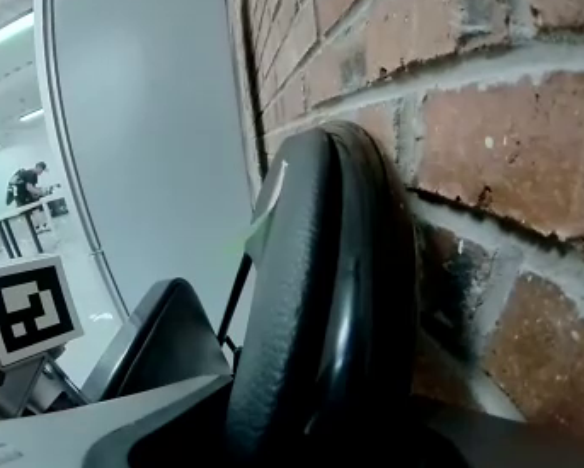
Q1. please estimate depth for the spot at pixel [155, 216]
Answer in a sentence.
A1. The camera is separated from the spot at pixel [155, 216] by 0.692 m.

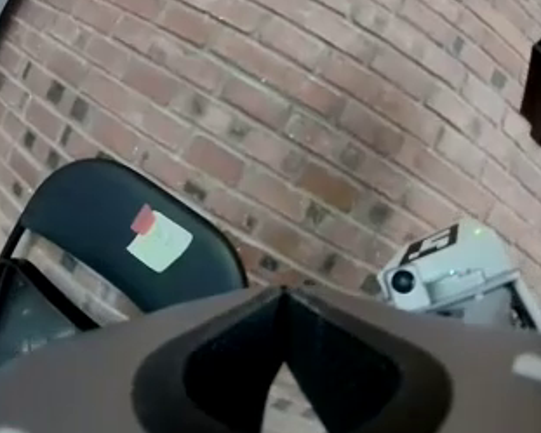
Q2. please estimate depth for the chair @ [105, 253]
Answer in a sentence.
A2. The camera is separated from the chair @ [105, 253] by 0.415 m.

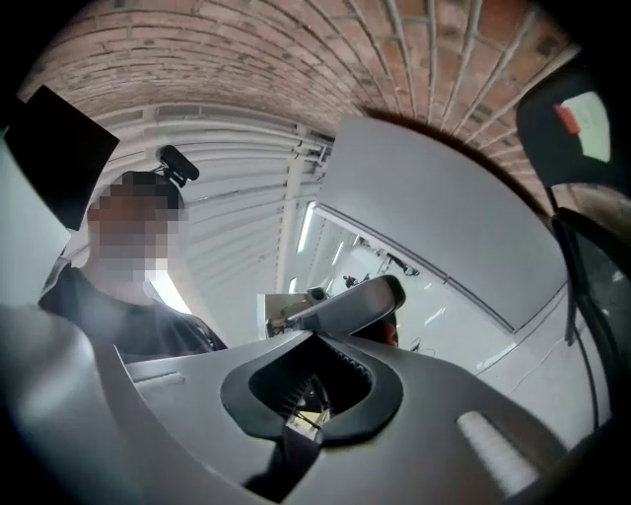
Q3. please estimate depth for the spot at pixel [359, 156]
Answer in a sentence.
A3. The camera is separated from the spot at pixel [359, 156] by 0.618 m.

